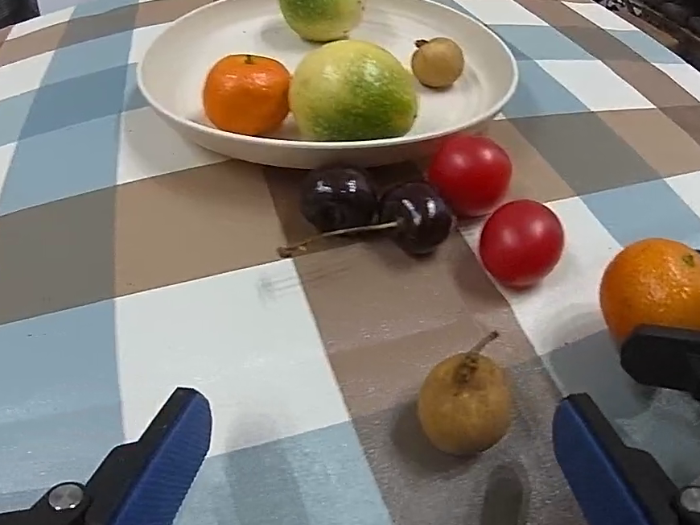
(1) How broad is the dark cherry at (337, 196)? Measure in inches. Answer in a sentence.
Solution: The dark cherry at (337, 196) is roughly 1.1 inches across.
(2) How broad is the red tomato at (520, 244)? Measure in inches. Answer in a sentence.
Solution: The red tomato at (520, 244) is roughly 1.2 inches across.
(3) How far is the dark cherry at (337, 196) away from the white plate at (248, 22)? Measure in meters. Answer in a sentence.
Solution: In the real scene, the dark cherry at (337, 196) and the white plate at (248, 22) are separated by 0.202 meters, point to point.
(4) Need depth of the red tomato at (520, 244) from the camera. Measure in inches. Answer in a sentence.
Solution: Along the camera's viewing axis, the red tomato at (520, 244) is 6.6 inches out.
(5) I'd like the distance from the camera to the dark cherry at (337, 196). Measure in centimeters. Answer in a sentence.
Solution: From the lens, the dark cherry at (337, 196) is about 18.2 centimeters away.
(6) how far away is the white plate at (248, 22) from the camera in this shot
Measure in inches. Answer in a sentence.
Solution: The z-distance from the camera to the white plate at (248, 22) is 12.0 inches.
